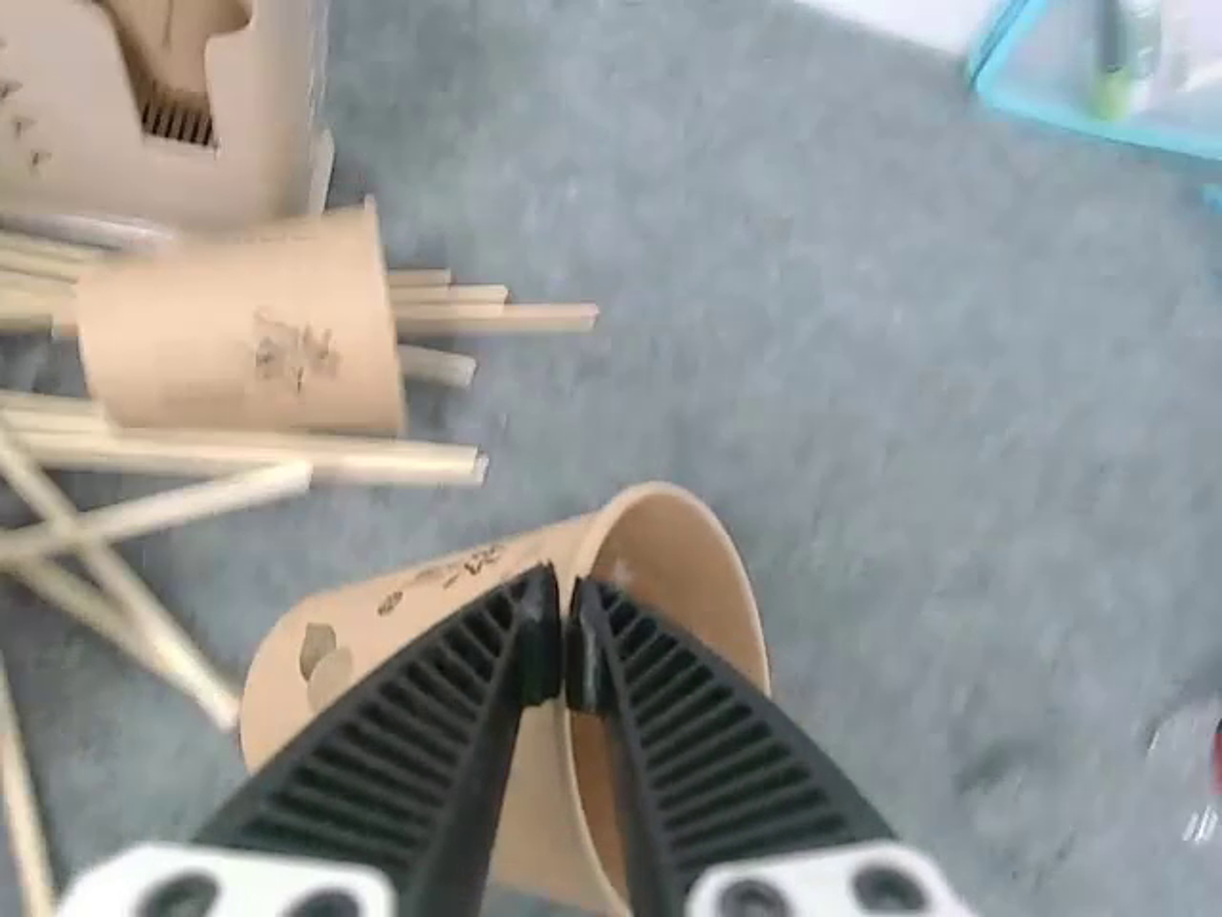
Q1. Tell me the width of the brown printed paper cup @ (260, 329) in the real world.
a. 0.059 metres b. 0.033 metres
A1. a.

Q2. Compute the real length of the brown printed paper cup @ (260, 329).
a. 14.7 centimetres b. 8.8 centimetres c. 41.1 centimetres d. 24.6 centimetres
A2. b.

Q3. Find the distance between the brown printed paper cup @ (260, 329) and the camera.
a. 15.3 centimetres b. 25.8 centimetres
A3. b.

